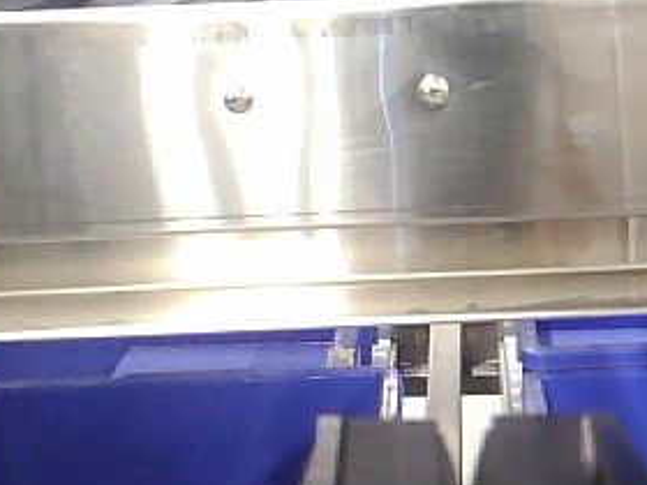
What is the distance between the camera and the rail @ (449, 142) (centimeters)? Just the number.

31.3

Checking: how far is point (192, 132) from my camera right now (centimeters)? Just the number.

31.9

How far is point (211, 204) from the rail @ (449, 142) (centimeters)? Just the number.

6.9

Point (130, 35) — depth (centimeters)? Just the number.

30.8

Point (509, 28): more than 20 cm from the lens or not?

Yes.

